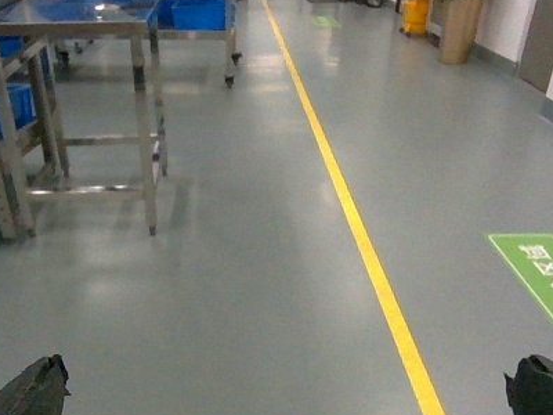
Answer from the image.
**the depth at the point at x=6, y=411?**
0.076 meters

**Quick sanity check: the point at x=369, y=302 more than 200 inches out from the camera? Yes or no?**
no

